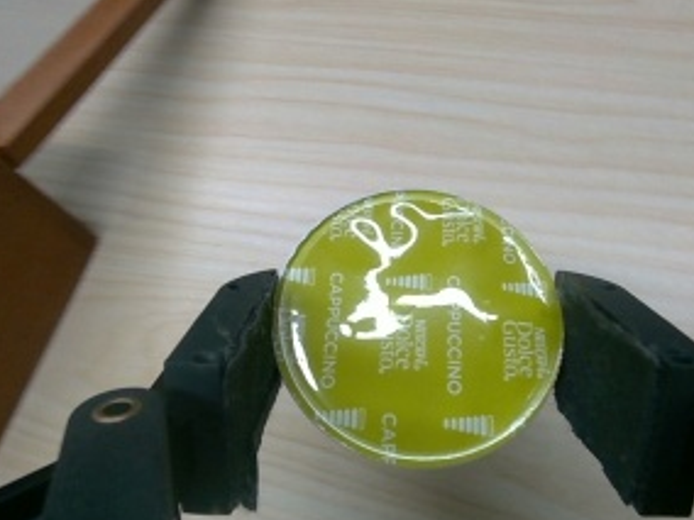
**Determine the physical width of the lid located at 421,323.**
The lid located at 421,323: about 0.046 meters.

